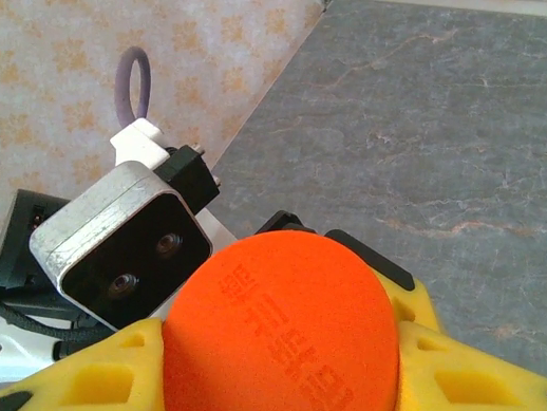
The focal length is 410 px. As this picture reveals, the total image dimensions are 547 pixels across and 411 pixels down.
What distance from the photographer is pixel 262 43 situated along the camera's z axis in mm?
796

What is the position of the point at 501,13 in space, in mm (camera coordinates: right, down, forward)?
(301, -254, 522)

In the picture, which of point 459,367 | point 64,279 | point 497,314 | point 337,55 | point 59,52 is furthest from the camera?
point 337,55

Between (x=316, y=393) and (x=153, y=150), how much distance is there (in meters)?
0.10

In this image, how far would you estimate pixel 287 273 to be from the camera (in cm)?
8.7

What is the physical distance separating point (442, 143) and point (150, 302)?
447 millimetres

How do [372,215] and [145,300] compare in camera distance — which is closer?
[145,300]

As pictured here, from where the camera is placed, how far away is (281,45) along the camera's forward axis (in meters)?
0.82

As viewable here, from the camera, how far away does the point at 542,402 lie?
60 mm

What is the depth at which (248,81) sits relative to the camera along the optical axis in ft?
2.67

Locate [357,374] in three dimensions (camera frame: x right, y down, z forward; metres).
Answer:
(0.015, 0.031, 0.075)

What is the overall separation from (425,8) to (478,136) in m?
0.26

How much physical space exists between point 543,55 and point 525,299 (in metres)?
0.29

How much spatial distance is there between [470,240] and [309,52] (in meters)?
0.46

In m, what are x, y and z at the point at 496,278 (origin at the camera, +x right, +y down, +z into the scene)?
(0.219, 0.071, 0.397)

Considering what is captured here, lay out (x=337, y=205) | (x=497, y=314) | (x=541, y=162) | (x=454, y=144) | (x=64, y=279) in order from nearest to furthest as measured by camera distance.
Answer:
(x=64, y=279) → (x=497, y=314) → (x=541, y=162) → (x=454, y=144) → (x=337, y=205)

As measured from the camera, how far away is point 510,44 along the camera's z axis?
19.33 inches

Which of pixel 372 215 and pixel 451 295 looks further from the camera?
pixel 372 215

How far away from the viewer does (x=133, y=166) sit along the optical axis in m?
0.13

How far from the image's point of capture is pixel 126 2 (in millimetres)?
638

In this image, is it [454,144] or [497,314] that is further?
[454,144]

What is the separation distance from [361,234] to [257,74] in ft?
1.48

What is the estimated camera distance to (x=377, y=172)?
53.5cm
